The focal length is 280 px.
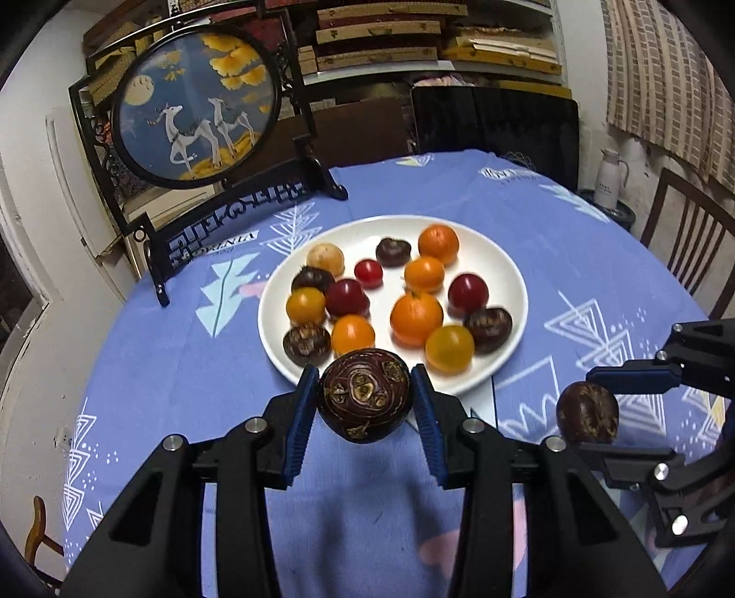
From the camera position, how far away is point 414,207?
44.1 cm

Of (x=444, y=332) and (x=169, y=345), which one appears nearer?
(x=444, y=332)

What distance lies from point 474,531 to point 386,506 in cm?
13.7

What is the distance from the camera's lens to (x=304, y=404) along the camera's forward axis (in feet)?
0.304

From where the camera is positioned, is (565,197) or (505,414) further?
(565,197)

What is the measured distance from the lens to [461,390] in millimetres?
169

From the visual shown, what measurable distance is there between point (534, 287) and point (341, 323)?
211 mm

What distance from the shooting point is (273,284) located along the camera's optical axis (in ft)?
0.932

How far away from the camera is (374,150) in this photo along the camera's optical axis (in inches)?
43.57

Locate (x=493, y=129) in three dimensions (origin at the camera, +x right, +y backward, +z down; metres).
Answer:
(0.582, -1.000, -0.774)

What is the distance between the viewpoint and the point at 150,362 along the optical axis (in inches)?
10.79

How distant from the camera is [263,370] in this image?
24.8 cm

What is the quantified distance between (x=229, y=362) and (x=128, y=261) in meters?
1.443

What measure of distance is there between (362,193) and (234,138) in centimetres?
26.3

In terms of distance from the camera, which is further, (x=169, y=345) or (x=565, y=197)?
(x=565, y=197)

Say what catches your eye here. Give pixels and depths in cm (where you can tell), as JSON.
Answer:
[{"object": "counter", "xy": [184, 368], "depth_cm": 26.2}, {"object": "dark brown water chestnut", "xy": [364, 394]}, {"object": "decorative deer screen", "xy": [198, 110], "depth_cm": 32.0}]

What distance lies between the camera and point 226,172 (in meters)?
0.408

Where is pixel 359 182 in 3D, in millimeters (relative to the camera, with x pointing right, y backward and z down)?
(-10, -570, -257)
